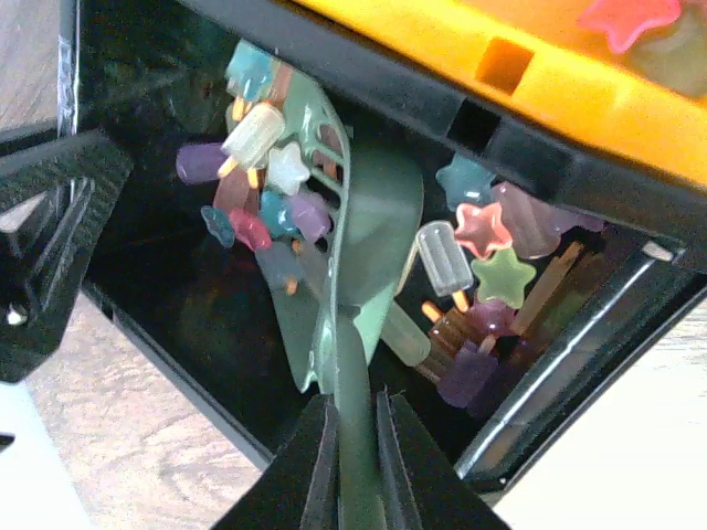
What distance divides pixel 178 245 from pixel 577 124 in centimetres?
16.6

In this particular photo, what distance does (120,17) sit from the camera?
4.83 inches

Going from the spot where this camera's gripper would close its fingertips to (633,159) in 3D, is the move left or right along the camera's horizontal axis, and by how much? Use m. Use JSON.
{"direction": "right", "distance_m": 0.044}

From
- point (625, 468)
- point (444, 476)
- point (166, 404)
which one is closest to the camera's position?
point (444, 476)

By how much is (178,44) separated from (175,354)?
0.106 metres

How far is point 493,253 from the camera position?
143 millimetres

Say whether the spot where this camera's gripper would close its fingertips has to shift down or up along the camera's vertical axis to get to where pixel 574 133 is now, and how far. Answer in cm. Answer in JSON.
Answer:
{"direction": "up", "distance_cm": 5.5}

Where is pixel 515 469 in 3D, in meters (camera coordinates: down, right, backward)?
(0.061, 0.049, -0.128)

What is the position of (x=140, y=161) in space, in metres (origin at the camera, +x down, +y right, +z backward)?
(-0.037, -0.075, -0.153)

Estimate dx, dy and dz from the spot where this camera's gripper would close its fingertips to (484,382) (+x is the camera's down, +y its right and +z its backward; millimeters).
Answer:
(8, 46, -59)

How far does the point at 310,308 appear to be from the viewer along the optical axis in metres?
0.172

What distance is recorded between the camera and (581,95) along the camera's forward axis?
65mm

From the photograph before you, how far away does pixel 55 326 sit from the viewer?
149mm

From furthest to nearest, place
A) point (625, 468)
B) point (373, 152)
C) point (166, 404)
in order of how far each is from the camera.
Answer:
point (166, 404)
point (625, 468)
point (373, 152)

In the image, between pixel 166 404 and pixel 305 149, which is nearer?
pixel 305 149

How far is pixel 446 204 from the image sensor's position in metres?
0.149

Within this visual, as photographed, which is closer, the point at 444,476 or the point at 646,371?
the point at 444,476

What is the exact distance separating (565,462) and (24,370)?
198 mm

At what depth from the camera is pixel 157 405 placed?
317 mm

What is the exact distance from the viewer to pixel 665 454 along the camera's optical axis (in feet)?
0.468

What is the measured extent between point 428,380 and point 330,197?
79mm

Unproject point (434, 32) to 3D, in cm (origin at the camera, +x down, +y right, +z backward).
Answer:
(-3.8, 1.4, -7.1)

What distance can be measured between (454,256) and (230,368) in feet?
0.300

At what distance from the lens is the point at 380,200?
4.59 inches

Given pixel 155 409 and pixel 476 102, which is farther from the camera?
pixel 155 409

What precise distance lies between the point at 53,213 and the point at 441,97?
0.146 meters

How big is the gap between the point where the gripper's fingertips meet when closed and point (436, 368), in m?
0.078
